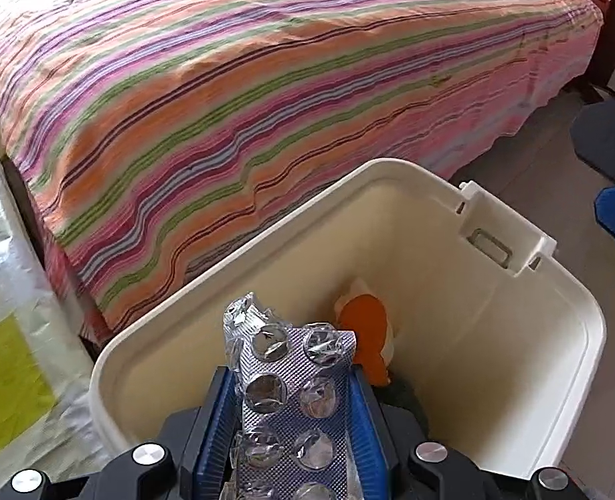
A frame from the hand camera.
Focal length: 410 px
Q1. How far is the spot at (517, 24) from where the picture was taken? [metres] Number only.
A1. 0.655

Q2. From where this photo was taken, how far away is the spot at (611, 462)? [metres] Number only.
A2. 0.676

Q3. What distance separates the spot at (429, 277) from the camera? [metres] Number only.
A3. 0.262

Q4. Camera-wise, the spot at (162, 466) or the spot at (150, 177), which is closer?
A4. spot at (162, 466)

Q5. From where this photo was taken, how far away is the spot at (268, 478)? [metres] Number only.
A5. 0.092

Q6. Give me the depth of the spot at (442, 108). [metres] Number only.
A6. 0.589

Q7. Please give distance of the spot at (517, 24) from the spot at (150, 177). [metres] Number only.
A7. 0.767

